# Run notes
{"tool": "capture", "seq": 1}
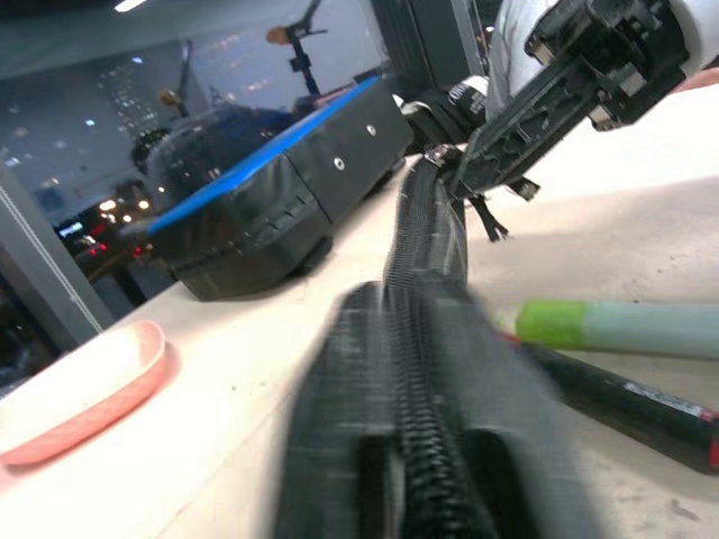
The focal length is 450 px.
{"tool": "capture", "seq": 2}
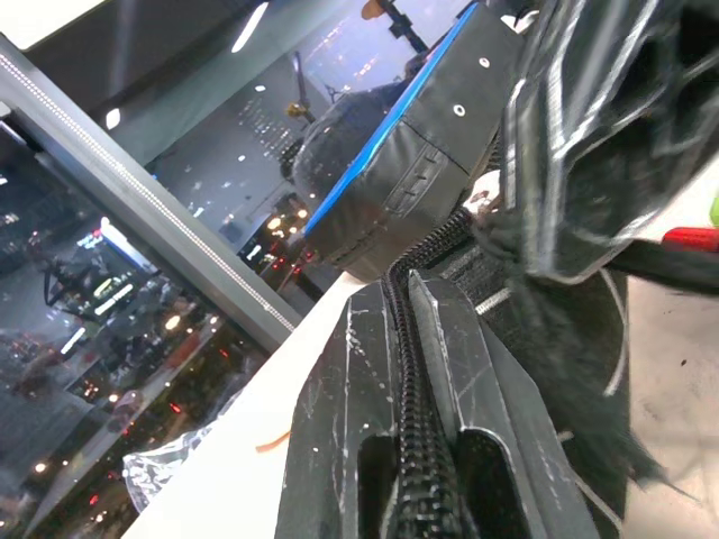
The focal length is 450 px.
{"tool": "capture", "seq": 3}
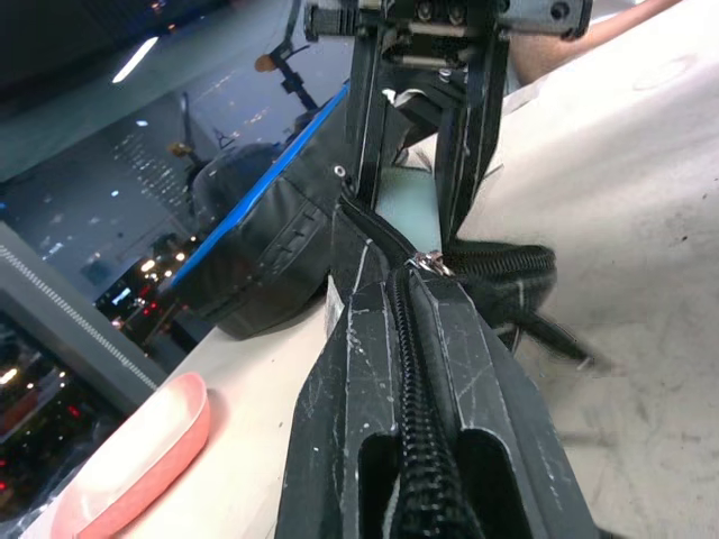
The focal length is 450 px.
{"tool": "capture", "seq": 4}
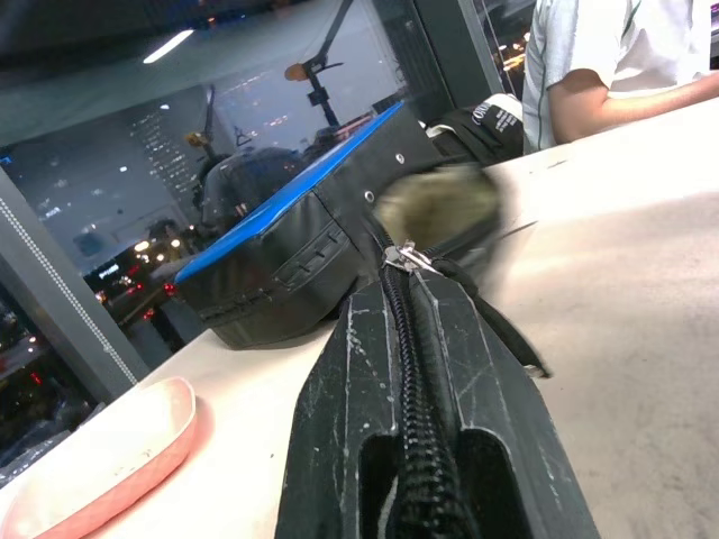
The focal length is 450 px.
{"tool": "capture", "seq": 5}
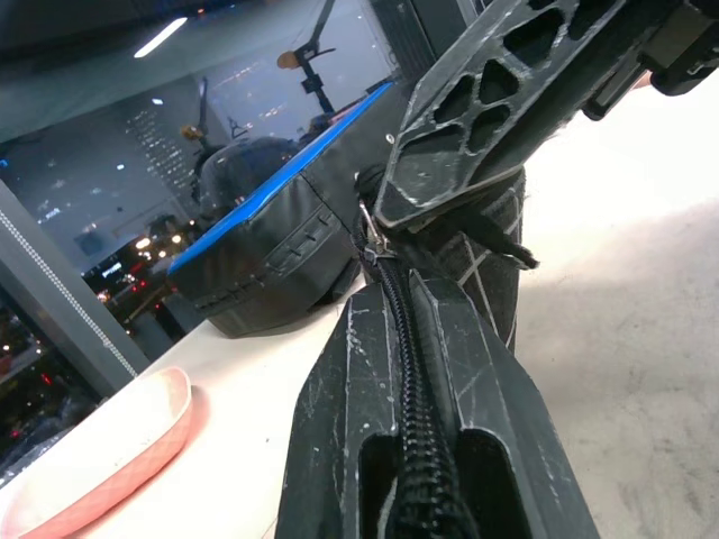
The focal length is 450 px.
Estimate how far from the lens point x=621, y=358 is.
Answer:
19.4 cm
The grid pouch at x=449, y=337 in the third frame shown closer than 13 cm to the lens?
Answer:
Yes
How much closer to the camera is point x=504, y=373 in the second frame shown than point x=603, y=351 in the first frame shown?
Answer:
14.5 cm
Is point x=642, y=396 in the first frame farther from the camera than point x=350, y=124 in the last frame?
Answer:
No
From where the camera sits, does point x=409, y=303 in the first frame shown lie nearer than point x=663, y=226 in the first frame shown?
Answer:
Yes
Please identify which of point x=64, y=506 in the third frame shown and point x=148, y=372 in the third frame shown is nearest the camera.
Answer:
Point x=64, y=506 in the third frame shown
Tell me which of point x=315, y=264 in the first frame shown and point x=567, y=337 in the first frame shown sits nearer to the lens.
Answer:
Point x=567, y=337 in the first frame shown
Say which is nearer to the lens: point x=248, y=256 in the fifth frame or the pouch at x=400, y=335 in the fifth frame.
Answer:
The pouch at x=400, y=335 in the fifth frame
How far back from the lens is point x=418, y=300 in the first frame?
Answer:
7.6 cm
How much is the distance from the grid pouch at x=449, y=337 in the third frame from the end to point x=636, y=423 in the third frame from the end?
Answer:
12.4 cm
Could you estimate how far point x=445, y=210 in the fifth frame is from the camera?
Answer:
9.3 cm
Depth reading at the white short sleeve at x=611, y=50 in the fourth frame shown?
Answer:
76.4 cm
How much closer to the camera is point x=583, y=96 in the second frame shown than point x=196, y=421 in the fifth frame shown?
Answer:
30.1 cm
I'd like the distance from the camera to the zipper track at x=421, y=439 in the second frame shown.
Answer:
5.8 cm
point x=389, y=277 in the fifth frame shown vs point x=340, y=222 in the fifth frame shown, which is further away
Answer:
Point x=340, y=222 in the fifth frame shown
